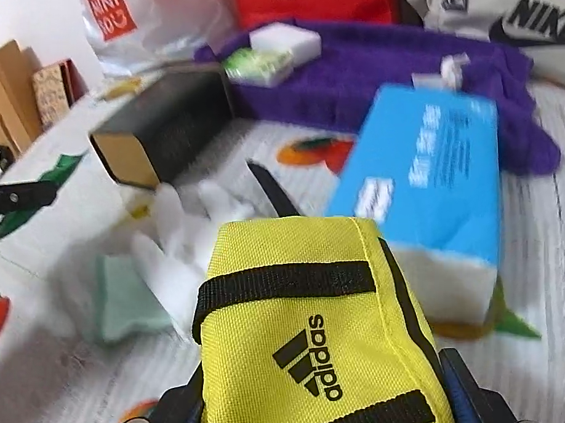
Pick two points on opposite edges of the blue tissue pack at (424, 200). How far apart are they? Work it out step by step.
Actual size ≈ 8.5 cm
Edges: (338, 180), (501, 219)
Apparent size = √((501 − 338)² + (219 − 180)²) = 168 px
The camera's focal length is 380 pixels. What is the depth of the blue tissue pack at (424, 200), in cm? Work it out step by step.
Depth = focal length × actual size / apparent size = 380 × 8.5 / 168 = 19.2 cm
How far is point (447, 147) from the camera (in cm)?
20.0
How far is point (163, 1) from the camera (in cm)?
39.4
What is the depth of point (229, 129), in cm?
34.7
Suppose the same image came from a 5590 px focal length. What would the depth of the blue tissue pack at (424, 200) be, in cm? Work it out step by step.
Depth = focal length × actual size / apparent size = 5590 × 8.5 / 168 = 282.8 cm
